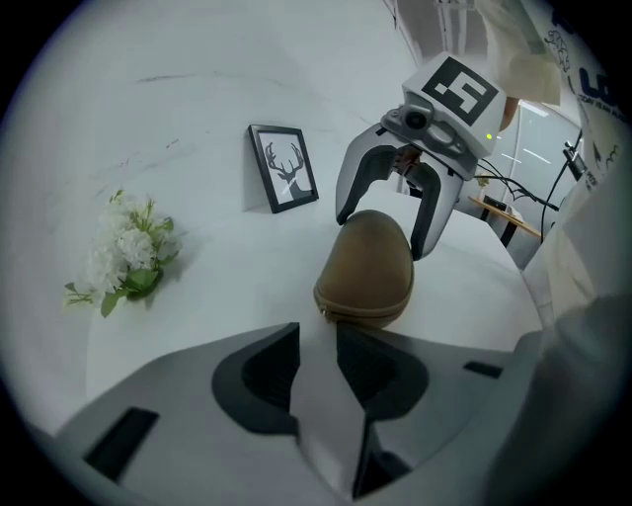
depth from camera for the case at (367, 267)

10.2 centimeters

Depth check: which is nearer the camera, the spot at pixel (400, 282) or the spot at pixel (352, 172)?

the spot at pixel (400, 282)

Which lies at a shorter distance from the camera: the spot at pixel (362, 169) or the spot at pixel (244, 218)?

the spot at pixel (362, 169)

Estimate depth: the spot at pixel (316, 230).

26.1 centimeters

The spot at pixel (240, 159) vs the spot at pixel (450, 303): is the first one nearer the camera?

no

